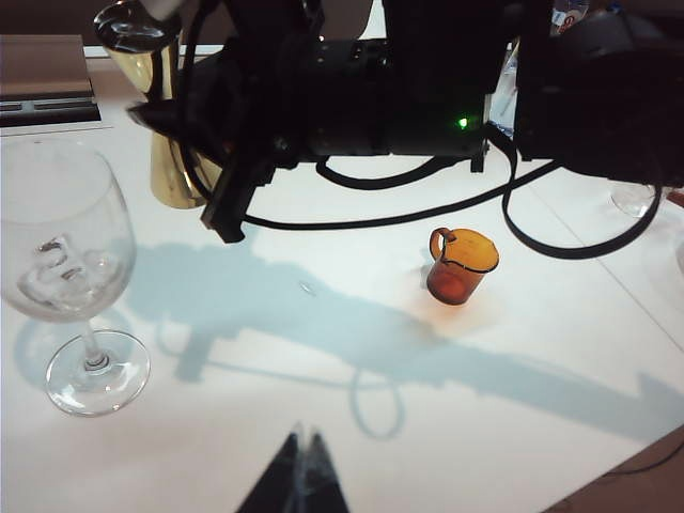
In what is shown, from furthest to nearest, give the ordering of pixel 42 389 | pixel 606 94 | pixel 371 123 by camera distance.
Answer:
pixel 42 389 > pixel 371 123 > pixel 606 94

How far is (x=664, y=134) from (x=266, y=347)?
33.4 cm

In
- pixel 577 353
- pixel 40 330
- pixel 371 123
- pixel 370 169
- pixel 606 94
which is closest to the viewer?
pixel 606 94

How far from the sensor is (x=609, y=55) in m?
0.19

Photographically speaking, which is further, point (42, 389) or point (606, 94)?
point (42, 389)

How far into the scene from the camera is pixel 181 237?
1.610 ft

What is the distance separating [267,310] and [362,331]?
93 millimetres

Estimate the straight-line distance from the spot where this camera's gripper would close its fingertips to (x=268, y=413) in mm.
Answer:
317

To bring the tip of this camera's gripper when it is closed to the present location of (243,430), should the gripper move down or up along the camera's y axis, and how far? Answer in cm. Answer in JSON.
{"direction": "down", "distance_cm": 9.7}

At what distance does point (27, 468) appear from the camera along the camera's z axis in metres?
0.33

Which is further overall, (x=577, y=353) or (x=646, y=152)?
(x=577, y=353)

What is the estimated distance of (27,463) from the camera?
0.33 m

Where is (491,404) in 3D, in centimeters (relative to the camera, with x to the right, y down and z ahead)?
(12.8, 13.4, 44.6)

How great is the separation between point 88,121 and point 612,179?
56.3 cm

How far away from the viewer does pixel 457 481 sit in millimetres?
393

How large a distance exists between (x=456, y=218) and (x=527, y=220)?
0.10 metres

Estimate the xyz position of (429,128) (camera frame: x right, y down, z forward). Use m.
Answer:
(0.037, -0.061, 0.230)

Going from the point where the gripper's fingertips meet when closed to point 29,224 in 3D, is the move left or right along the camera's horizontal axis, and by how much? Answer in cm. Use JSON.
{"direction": "left", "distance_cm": 14.1}

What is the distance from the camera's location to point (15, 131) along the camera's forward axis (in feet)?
1.74

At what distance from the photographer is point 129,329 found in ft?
1.36

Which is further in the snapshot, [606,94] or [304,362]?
[304,362]

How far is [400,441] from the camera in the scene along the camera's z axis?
0.40m

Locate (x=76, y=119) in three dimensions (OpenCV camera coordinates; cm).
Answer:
(-31.9, -16.1, 56.7)

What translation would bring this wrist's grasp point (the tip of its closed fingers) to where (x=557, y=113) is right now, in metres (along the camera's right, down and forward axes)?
(0.098, -0.100, 0.116)

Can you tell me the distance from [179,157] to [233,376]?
0.20 m

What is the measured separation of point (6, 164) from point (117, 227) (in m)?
0.07

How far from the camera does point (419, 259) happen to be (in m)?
0.55
